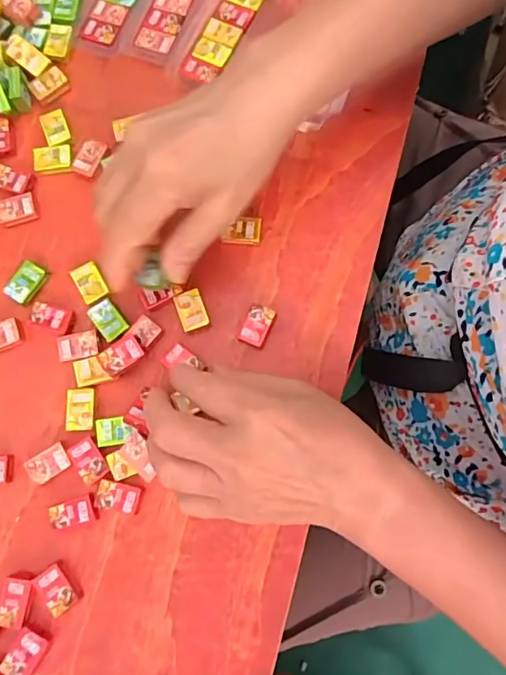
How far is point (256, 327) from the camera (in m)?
0.311
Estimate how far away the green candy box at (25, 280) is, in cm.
32.3
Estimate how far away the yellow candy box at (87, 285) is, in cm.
32.1
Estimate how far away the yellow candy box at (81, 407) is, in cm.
30.3
